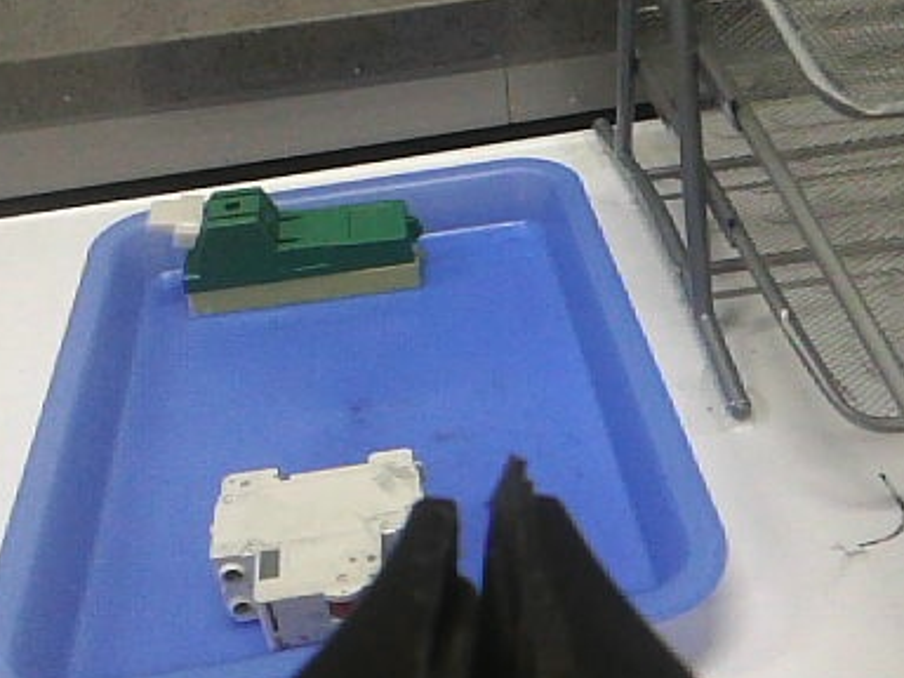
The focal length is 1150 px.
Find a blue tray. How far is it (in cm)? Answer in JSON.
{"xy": [519, 351], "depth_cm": 54.0}
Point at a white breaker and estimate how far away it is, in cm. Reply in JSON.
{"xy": [304, 540], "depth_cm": 40.7}
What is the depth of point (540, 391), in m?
0.52
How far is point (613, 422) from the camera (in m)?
0.48
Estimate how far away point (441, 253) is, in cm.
61.8
